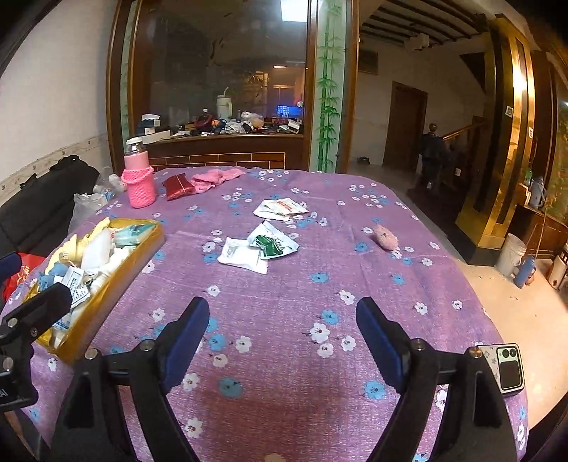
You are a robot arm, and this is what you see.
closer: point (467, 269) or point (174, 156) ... point (174, 156)
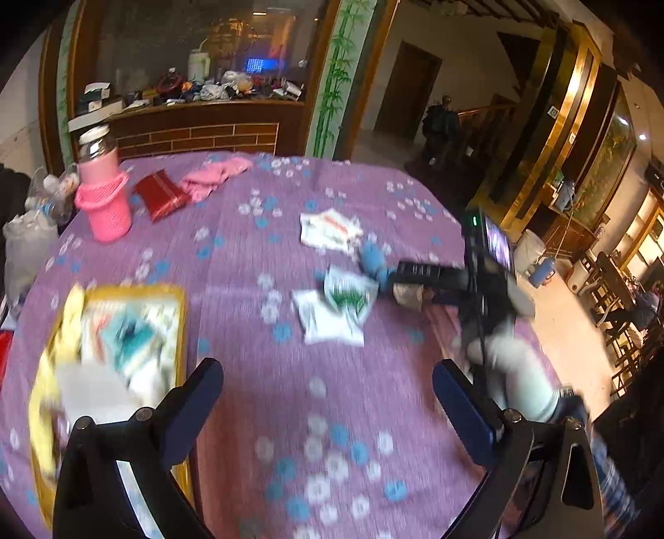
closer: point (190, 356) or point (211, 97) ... point (190, 356)
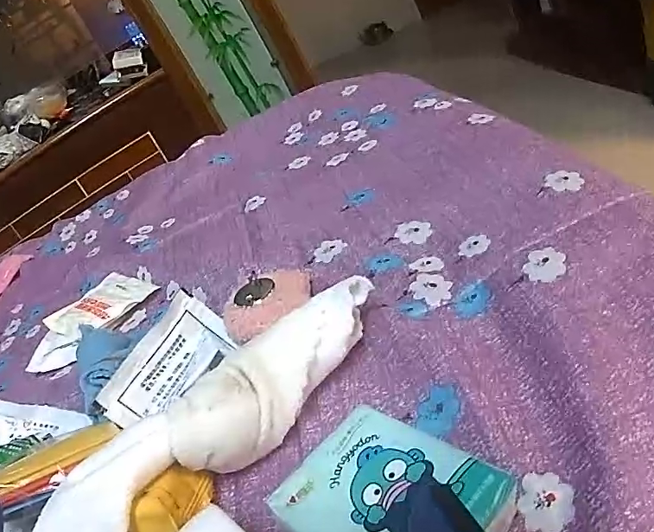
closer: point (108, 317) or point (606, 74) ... point (108, 317)
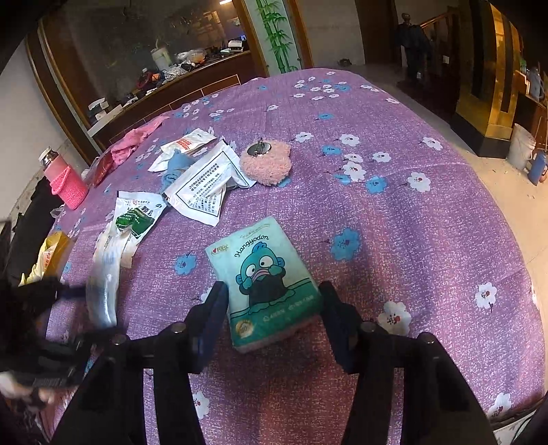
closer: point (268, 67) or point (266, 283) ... point (266, 283)
